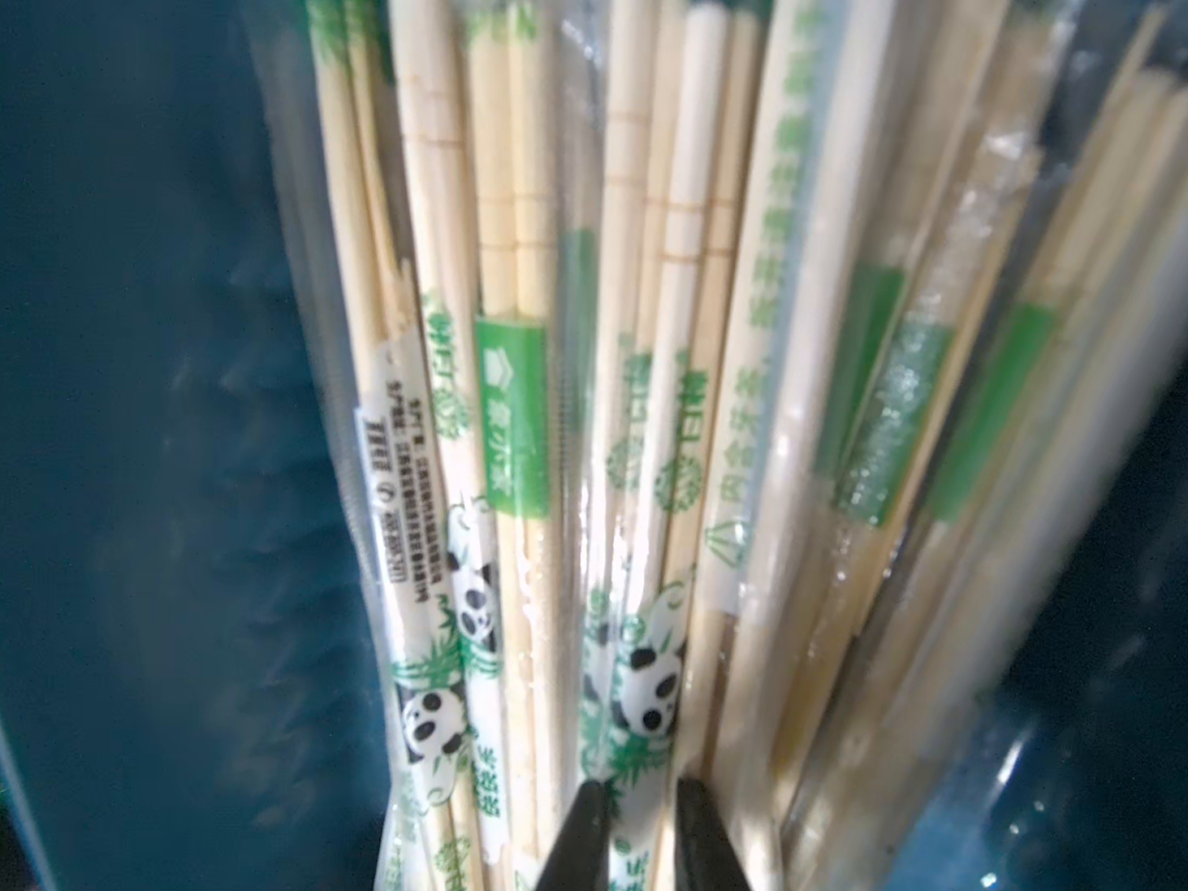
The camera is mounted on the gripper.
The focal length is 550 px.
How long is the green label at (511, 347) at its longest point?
26 mm
